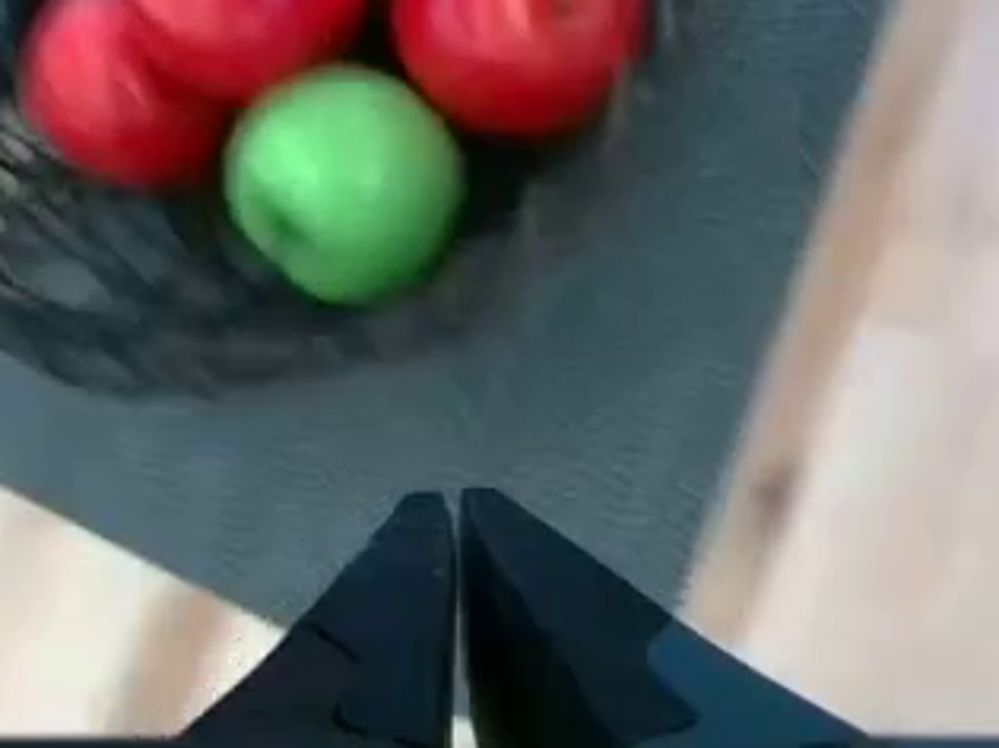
### When the basket at [112, 283] is dragged toward the photo's centre, which side of it trails, left or right?
left

### Sweeping the green apple at [347, 156] away from the red apple at [521, 1] means moving it which way in the image, right or left?
left

### Swinging the camera right or left: which one points it more away from the green apple at [347, 156]?
right

### Suppose the photo is turned upside down. Does the green apple at [347, 156] end up nearer the bottom than the red apple at [521, 1]?
no

### If you pull the basket at [112, 283] toward the centre of the photo, on which side of it are you, left or right?
right

